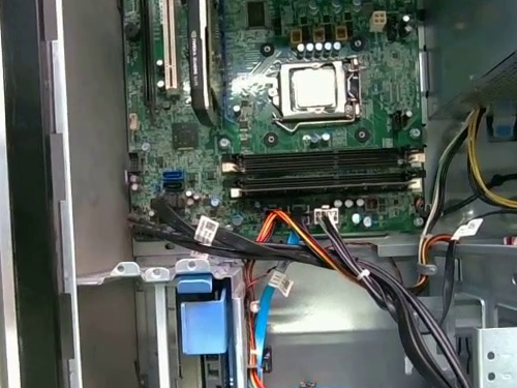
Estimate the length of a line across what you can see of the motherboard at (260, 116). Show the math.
Physical size ≈ 24.1 cm
Edges: (128, 116), (421, 116)
Size in the image = 421 - 128 = 293 px
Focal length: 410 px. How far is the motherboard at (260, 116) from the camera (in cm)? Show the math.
Depth = focal length * physical size / size in the image = 410 * 24.1 / 293 = 33.7 cm
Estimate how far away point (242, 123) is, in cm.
33.7
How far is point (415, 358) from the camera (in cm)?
23.7
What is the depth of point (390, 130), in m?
0.334
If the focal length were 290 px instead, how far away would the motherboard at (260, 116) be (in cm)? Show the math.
Depth = focal length * physical size / size in the image = 290 * 24.1 / 293 = 23.9 cm
